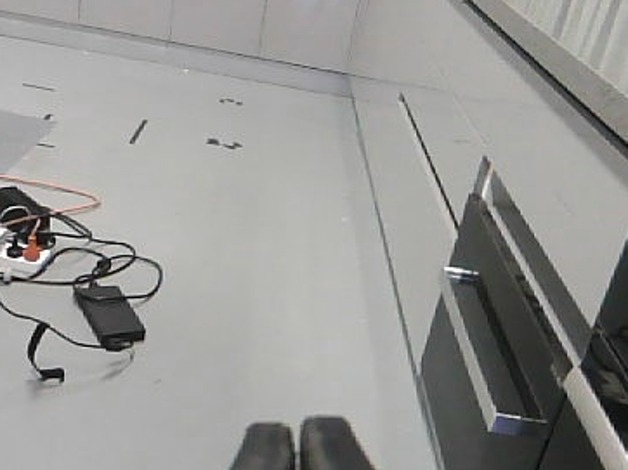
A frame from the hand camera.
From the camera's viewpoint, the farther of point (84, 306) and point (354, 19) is point (354, 19).
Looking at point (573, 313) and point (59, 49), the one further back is point (59, 49).
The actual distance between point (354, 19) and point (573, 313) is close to 3.0 meters.
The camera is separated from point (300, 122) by 3.5 meters.
